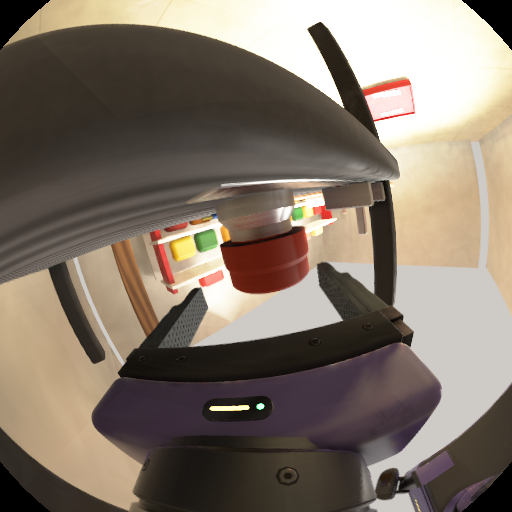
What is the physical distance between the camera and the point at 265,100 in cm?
4.7

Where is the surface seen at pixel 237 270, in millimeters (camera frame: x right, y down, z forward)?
(-21, 16, 220)

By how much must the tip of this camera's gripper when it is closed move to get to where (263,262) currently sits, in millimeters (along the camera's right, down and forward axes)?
(4, -23, 22)

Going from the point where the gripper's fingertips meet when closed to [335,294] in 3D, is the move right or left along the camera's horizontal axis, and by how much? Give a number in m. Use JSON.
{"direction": "right", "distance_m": 0.052}

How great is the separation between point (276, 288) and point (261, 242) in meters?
0.054

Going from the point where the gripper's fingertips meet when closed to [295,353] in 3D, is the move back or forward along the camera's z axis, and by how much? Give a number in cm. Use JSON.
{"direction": "back", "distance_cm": 12.4}

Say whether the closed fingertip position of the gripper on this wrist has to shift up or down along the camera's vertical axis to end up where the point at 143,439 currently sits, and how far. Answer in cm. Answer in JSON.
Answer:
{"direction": "down", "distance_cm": 2.0}

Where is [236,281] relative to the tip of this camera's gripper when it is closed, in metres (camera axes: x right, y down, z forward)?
(-0.027, 0.001, 0.050)

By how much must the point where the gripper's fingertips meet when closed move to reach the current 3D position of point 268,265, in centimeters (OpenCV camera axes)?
(0.9, -2.0, 2.2)

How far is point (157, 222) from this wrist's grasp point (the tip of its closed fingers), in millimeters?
159

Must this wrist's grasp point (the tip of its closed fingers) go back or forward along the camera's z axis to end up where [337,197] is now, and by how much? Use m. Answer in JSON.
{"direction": "forward", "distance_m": 0.078}

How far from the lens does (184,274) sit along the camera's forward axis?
6.094 ft

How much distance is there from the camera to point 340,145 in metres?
0.085

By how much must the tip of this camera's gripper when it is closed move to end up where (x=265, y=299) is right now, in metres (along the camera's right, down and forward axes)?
(0.165, 0.744, 3.277)

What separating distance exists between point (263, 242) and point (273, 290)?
55 millimetres

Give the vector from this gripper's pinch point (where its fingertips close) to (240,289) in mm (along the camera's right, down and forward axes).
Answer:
(-23, 10, 49)

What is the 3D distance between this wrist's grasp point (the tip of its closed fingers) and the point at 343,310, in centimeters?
8.6

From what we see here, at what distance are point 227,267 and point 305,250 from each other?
9.5 cm

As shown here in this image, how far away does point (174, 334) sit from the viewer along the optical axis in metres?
0.114

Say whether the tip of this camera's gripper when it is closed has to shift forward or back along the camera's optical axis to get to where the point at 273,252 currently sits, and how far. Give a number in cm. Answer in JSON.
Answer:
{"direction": "forward", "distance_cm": 2.0}
